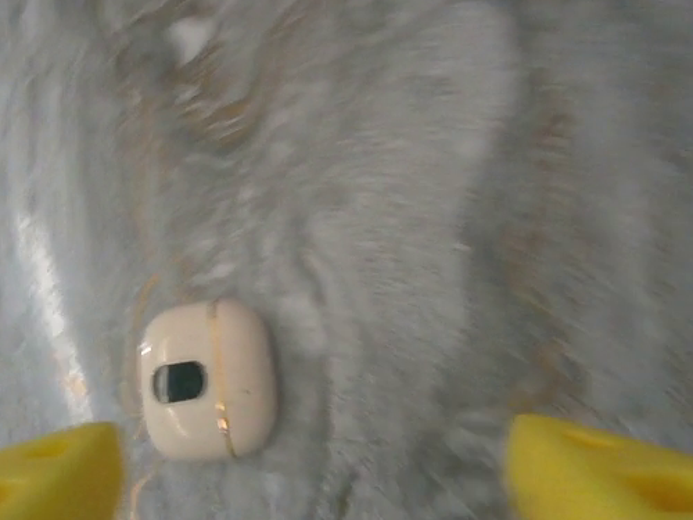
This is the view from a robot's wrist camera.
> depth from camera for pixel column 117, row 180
About 21.6 cm.
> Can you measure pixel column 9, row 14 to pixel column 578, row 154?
About 25.6 cm.
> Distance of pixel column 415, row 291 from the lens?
About 20.1 cm.
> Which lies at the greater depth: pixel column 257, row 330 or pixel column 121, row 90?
Pixel column 121, row 90.
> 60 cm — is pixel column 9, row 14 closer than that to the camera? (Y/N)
Y.
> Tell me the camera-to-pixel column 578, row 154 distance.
About 20.8 cm.
